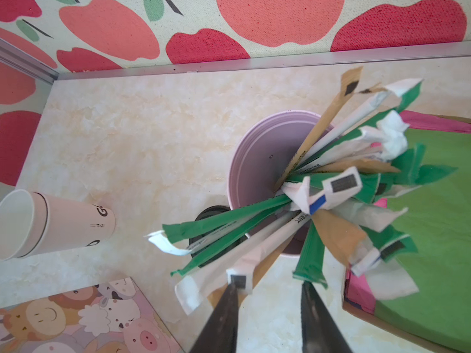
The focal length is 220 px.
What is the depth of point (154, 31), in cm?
38.2
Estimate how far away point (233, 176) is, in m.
0.184
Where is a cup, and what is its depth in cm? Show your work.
Position in the image: (37, 223)
Endpoints: (45, 194), (54, 251)
Apparent size = √((54 - 45)² + (251 - 194)²) = 58 px
True size ≈ 7.9 cm
Distance from the camera = focal length · true size / apparent size = 220 · 7.9 / 58 = 30.0 cm
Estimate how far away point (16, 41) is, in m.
0.484
